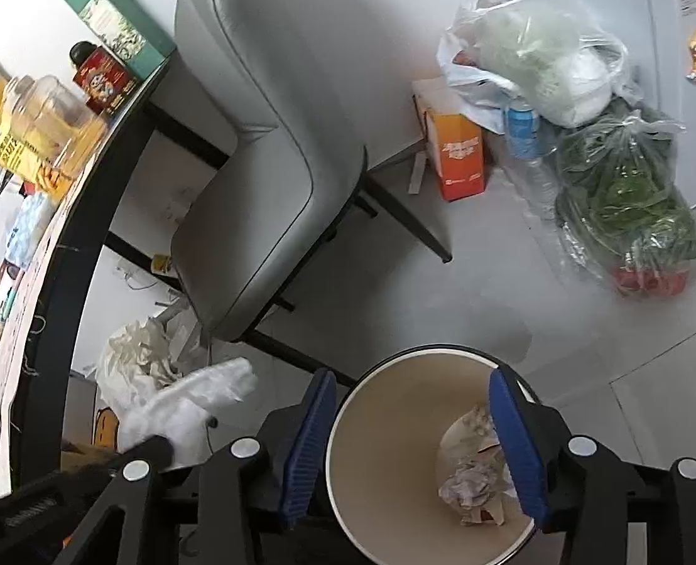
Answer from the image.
the tissue at 190,403 vs the orange box at 456,152 farther: The orange box.
measured depth of the spot at pixel 524,117: 57.1 centimeters.
depth reading for the wrapper at 472,479: 46.7 centimeters.
line length the grey chair at 265,146 to the wrapper at 472,479: 74.3 centimeters.
farther from lens, the grey chair at 265,146 or the spot at pixel 429,149: The spot at pixel 429,149.
lens-to-spot at pixel 311,316 distance: 110.7 centimeters.
